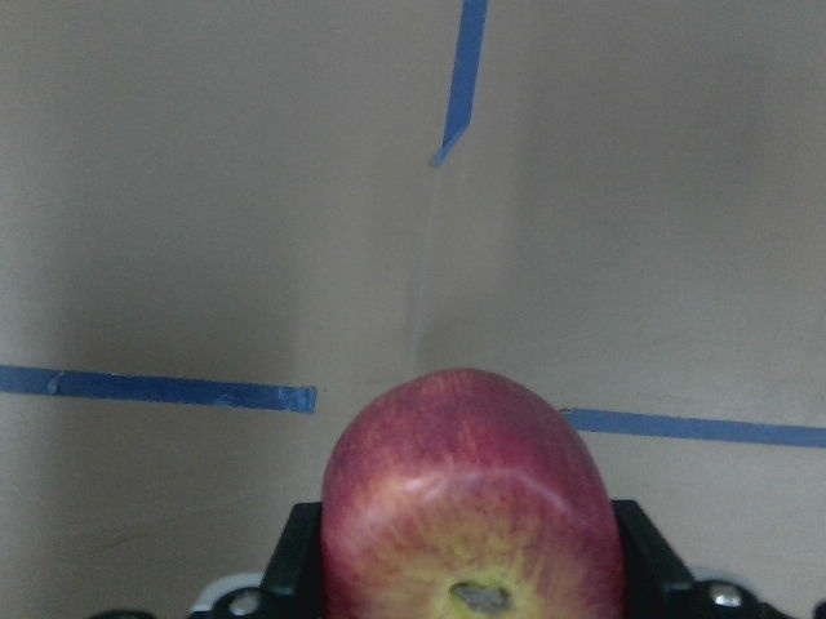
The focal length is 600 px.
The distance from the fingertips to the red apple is 30 mm.
